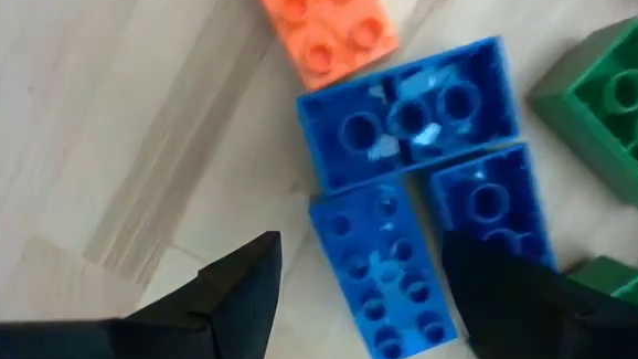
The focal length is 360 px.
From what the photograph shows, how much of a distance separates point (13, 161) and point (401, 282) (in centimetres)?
14.3

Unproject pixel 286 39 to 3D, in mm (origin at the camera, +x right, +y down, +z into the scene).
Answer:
(-10, -42, 107)

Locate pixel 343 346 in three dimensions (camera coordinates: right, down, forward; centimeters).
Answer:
(1.0, 6.6, 14.0)

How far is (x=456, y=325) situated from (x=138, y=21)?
16.2 centimetres

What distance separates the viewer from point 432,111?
0.357ft

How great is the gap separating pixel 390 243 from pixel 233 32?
0.294ft

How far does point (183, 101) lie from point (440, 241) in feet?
0.339

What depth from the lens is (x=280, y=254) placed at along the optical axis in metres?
0.100

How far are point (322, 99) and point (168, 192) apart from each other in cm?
6.8

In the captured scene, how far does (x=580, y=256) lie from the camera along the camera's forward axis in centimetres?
13.6

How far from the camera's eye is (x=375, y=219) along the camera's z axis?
113 millimetres

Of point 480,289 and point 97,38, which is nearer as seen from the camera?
point 480,289

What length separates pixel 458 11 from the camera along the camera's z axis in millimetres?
125

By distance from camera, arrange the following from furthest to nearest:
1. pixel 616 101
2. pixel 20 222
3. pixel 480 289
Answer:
1. pixel 20 222
2. pixel 616 101
3. pixel 480 289

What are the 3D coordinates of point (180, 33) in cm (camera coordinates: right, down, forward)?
(-4.8, -5.0, 12.5)

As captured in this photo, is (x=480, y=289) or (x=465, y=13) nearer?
(x=480, y=289)

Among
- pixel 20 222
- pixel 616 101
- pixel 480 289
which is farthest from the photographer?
pixel 20 222

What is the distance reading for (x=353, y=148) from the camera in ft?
0.356

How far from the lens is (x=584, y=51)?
11.9 cm

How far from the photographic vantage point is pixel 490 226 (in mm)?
112

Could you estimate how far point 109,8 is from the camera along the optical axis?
12.4 cm

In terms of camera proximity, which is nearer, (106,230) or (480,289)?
(480,289)

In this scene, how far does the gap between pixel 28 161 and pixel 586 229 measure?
0.211 m
